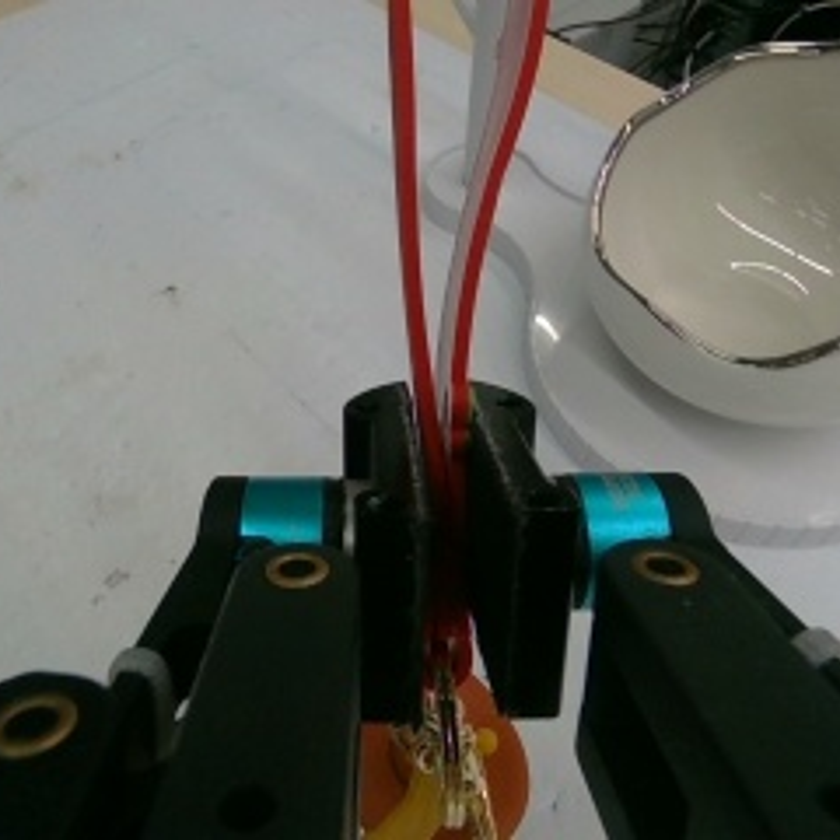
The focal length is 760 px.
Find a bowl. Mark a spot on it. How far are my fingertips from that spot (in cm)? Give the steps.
Where the fingertips would meet: at (412, 463), depth ≈ 11.2 cm
Bowl: at (813, 232), depth ≈ 29.2 cm
Ahead = object depth - fingertip depth = 29.2 - 11.2 = 18.0 cm
Right of the fingertips ≈ 16.9 cm
Down from the fingertips ≈ -7.8 cm
Straight-line distance = √(ahead² + right² + down²) = √(18.0² + 16.9² + (-7.8)²) = 25.9 cm
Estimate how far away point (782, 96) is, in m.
0.270
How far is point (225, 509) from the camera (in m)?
0.086
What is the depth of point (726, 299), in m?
0.314
